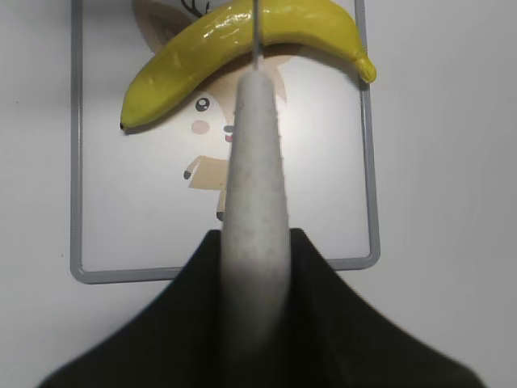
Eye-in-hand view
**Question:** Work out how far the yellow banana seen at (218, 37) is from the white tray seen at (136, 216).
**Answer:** ~5.4 inches

